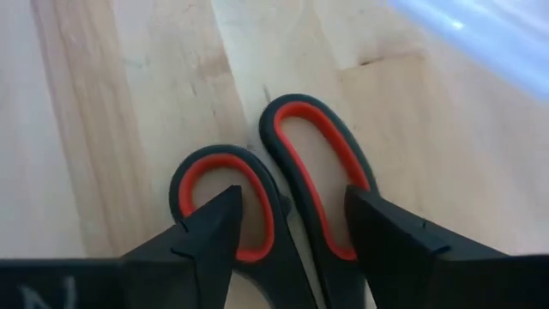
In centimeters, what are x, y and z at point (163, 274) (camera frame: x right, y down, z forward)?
(-1.7, 1.8, 4.2)

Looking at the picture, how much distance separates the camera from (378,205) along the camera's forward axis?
3.39 inches

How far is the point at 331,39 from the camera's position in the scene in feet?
0.357

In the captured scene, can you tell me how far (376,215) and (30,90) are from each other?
0.126 meters

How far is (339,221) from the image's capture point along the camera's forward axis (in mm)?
100

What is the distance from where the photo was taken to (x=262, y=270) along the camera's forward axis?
0.091 meters

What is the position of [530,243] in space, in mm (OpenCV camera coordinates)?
(92, 32, 99)

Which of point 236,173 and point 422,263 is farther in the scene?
point 236,173

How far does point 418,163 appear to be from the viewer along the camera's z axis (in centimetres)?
10.2

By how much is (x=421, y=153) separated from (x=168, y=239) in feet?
0.296

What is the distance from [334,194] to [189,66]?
0.071 meters

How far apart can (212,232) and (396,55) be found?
0.095 metres

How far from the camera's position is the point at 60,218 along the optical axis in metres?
0.090

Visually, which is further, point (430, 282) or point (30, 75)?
point (30, 75)

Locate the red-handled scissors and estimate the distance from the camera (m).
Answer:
(292, 172), 0.097 m

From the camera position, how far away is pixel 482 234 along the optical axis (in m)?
0.099

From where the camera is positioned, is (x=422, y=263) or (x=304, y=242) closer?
(x=422, y=263)

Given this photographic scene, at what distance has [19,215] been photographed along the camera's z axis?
90 millimetres
